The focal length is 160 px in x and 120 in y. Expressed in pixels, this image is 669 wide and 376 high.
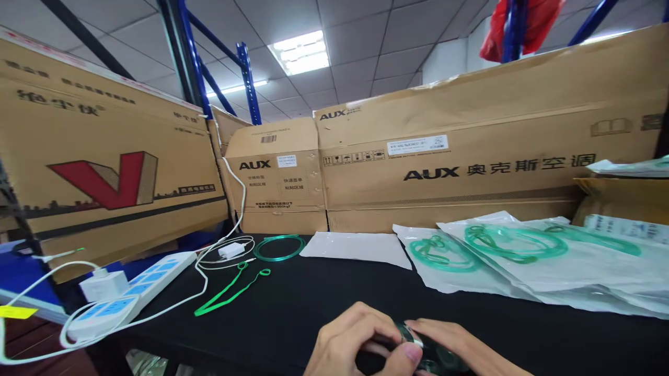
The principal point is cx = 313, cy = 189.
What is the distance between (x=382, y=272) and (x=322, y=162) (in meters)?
0.404

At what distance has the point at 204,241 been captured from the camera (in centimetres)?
59.5

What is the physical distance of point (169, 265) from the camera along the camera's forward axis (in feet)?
1.351

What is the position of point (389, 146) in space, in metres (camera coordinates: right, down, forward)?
(0.216, -0.160, 0.465)

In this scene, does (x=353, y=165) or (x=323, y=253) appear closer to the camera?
(x=323, y=253)

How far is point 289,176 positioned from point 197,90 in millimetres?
488

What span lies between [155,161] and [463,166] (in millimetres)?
794

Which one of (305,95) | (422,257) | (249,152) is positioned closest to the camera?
(422,257)

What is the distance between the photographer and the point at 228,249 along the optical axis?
18.63 inches

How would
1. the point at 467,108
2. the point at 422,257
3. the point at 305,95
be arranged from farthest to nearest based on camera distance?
the point at 305,95 → the point at 467,108 → the point at 422,257

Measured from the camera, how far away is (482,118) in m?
0.413

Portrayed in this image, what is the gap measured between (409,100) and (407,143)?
0.155m

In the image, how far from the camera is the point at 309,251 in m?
0.434

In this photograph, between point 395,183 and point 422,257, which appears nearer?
point 422,257

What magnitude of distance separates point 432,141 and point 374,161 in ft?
0.510

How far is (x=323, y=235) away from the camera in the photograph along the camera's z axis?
54.8 centimetres

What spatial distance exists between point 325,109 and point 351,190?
1.148 ft

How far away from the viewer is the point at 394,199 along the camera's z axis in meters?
0.487

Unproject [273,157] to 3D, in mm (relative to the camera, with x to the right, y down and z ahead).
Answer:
(-133, -140, 550)

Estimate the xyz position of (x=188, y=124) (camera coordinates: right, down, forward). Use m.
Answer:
(-0.390, -0.267, 0.515)

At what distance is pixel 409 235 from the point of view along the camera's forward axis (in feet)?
1.540

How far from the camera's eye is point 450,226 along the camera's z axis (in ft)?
1.495

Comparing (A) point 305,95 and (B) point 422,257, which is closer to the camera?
(B) point 422,257
